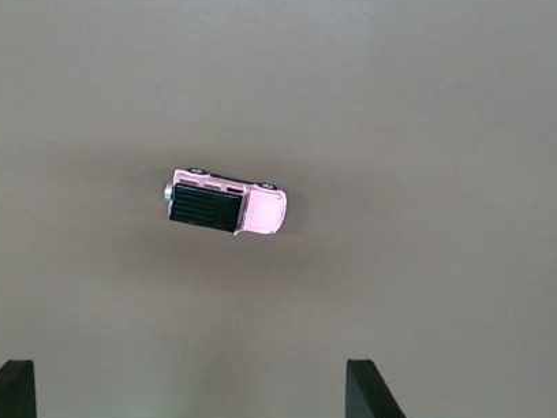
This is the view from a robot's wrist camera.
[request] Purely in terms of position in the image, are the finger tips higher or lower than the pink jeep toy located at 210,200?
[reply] Lower.
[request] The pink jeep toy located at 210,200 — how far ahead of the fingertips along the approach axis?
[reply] About 38.1 cm.
